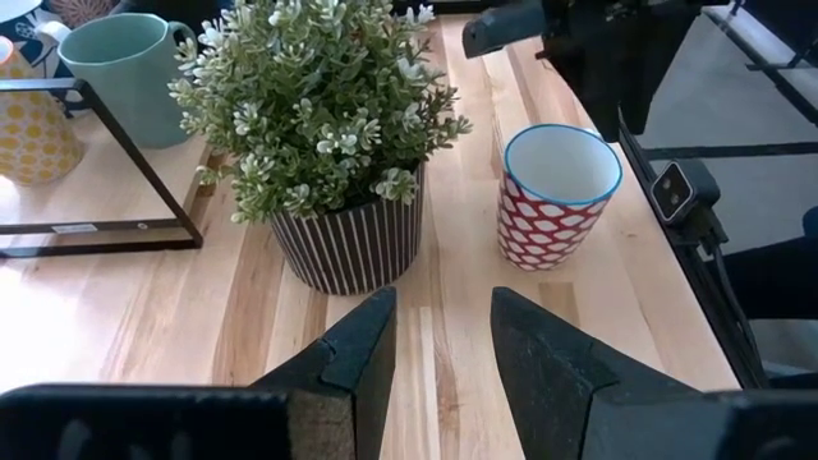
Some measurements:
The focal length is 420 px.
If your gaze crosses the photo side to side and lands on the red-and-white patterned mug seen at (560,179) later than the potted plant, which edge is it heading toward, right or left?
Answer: Right.
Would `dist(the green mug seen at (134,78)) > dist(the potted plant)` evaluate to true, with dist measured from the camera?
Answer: Yes.
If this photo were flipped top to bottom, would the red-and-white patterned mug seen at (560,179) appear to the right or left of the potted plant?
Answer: Right.
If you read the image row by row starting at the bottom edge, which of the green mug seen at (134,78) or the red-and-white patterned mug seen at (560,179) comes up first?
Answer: The red-and-white patterned mug.
